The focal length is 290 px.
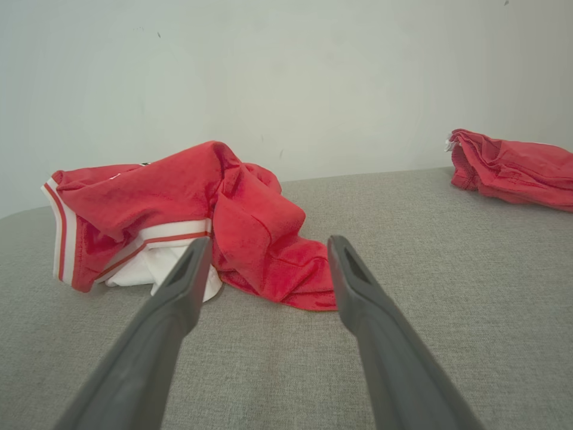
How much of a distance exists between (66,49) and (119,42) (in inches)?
4.72

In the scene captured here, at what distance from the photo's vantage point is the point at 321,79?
52.7 centimetres

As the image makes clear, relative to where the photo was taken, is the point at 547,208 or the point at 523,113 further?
the point at 523,113

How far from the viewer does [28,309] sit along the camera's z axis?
0.26 m

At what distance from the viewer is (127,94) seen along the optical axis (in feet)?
1.92

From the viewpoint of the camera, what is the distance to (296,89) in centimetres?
54.0

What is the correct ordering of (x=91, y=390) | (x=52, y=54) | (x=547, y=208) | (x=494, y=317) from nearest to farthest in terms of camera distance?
(x=91, y=390)
(x=494, y=317)
(x=547, y=208)
(x=52, y=54)

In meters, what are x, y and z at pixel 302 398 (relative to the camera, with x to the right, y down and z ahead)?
(0.009, 0.107, 0.161)

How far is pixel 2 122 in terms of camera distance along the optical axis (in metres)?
0.65

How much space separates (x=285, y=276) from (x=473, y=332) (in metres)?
0.13

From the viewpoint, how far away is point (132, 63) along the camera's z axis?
21.94 inches

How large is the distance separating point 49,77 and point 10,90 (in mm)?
114

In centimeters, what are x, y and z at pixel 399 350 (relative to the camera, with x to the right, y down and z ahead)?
(2.6, 3.1, 6.5)

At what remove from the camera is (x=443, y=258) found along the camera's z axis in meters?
0.24

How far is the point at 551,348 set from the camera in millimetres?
163

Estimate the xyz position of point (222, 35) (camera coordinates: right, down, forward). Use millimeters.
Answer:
(-111, -310, 518)

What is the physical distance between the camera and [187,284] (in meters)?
0.08

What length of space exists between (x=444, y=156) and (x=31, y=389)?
2.123ft

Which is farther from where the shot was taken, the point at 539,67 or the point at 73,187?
the point at 539,67

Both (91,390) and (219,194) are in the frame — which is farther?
(219,194)

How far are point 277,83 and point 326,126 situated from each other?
0.12m

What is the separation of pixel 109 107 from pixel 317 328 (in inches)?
24.93

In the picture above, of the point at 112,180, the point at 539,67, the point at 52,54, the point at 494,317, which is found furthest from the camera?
the point at 52,54
